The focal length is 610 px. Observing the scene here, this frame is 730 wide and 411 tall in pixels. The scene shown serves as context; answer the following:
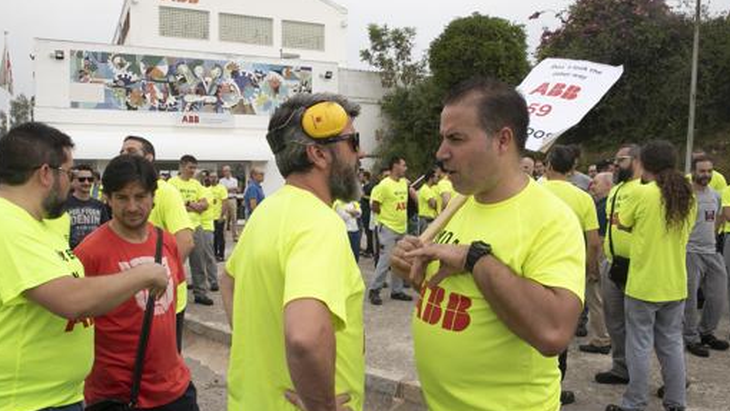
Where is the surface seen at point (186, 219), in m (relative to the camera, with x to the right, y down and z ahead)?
(-1.44, 0.12, 4.96)

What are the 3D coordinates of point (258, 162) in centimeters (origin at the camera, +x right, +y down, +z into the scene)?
(-449, -180, 2580)

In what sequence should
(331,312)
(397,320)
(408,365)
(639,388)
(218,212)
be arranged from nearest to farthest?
(331,312)
(639,388)
(408,365)
(397,320)
(218,212)

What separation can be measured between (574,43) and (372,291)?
16.2 meters

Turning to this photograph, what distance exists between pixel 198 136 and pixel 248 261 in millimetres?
24711

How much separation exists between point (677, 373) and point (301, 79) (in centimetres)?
2497

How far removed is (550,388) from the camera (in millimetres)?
2140

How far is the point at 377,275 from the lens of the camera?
8.80 metres

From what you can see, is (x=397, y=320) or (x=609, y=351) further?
(x=397, y=320)

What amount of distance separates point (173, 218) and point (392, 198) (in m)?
4.72

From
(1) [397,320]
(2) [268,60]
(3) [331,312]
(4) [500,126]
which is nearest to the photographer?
(3) [331,312]

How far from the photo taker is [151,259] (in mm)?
3156

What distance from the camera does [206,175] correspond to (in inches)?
706

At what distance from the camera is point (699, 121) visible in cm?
1917

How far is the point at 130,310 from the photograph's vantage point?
298cm

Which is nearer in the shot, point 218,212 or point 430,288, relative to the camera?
point 430,288

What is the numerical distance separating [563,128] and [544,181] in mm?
1897

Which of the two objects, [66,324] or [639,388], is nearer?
[66,324]

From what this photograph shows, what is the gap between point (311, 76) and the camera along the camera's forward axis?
28.0 m

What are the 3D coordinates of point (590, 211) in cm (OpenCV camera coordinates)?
(198, 5, 536)

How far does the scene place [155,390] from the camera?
2975 mm

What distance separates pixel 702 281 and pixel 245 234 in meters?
5.95

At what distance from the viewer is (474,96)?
2122 millimetres
